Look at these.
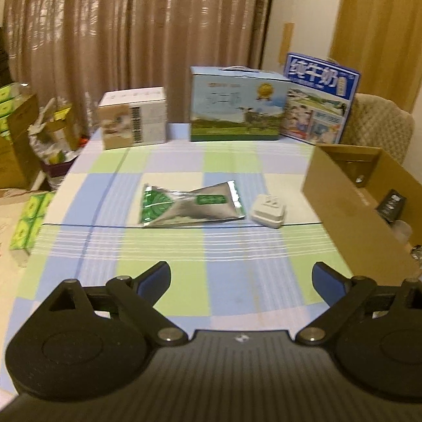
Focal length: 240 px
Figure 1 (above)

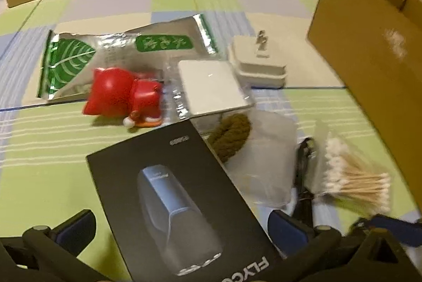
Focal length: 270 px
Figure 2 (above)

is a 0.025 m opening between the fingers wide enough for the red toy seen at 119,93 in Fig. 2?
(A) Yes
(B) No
B
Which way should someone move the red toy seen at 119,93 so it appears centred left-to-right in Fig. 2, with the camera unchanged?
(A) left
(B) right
B
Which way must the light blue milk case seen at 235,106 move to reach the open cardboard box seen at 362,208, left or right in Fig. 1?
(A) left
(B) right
B
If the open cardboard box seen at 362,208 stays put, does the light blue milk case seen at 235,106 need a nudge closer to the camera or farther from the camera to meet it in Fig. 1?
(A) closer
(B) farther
A
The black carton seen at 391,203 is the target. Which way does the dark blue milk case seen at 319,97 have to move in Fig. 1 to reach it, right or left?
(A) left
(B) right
B
